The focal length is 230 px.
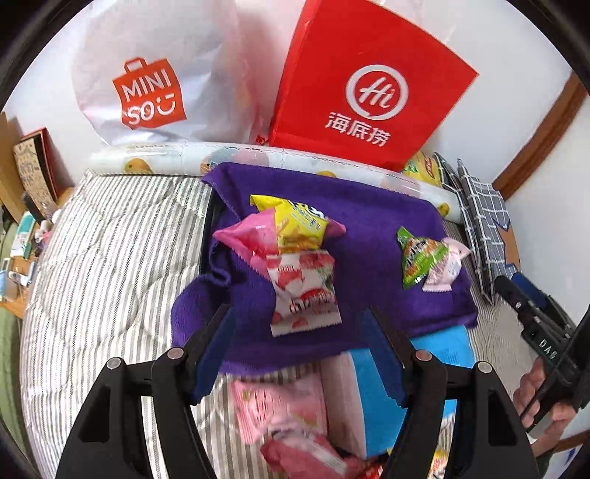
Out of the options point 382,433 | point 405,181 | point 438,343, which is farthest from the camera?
point 405,181

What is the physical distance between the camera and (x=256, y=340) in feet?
0.59

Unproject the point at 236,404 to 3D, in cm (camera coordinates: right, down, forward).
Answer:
(-5.2, 12.5, 14.9)

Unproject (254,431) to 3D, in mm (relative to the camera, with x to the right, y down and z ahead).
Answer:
(-34, 134, 126)

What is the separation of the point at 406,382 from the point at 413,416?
0.70 inches

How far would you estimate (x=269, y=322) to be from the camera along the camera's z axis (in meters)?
0.19

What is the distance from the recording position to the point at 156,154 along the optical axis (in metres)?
0.22

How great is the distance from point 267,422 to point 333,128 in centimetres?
34.3

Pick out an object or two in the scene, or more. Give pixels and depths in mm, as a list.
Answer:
- white plastic bag (155, 85): 162 mm
- red-and-white strawberry packet (302, 291): 183 mm
- purple towel (369, 228): 295 mm
- pale pink packet (446, 269): 250 mm
- green packet (420, 258): 246 mm
- yellow packet (299, 225): 185 mm

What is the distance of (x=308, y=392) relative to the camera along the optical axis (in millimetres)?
150

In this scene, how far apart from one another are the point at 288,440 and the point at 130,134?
0.37m

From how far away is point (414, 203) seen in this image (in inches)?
12.88

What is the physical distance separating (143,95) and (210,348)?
0.911 feet

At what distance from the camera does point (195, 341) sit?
80 mm

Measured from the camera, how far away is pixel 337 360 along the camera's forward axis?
0.531 feet

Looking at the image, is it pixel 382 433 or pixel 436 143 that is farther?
pixel 436 143

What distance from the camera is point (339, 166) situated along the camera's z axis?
0.28m

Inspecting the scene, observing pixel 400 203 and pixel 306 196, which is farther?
pixel 400 203
